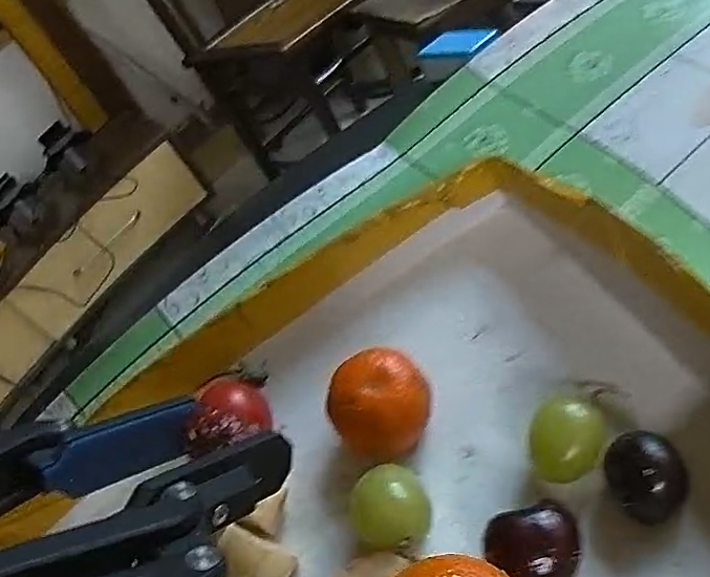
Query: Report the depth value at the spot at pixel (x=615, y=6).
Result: 30.6 centimeters.
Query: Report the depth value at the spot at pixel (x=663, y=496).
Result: 15.9 centimeters.
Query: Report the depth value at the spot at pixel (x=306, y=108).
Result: 188.3 centimeters.
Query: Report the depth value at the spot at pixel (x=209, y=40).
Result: 155.8 centimeters.
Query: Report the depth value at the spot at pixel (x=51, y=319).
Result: 162.6 centimeters.
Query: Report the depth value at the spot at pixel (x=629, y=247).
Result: 19.8 centimeters.
